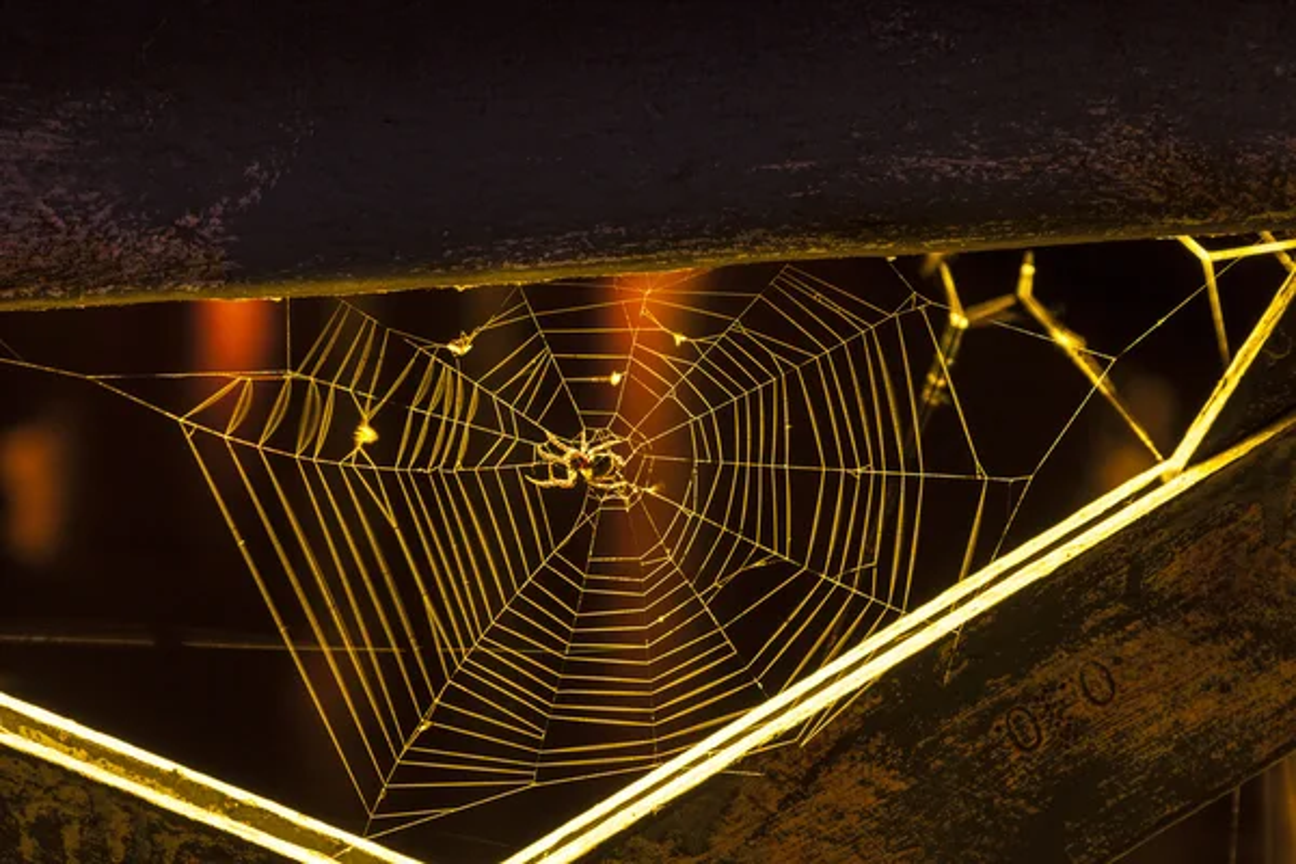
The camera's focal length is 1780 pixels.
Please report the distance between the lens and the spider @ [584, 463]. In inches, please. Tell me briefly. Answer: The estimated depth of the spider @ [584, 463] from the camera is 18 in.
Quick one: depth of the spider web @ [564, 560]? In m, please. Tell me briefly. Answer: The camera sees the spider web @ [564, 560] at a depth of 0.45 m.
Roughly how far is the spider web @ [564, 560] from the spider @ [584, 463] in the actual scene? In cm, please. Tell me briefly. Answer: Between the spider web @ [564, 560] and the spider @ [584, 463], the distance is 3 cm.
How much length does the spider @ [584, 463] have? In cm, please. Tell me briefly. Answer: Measured end to end, the spider @ [584, 463] is approximately 3 cm.
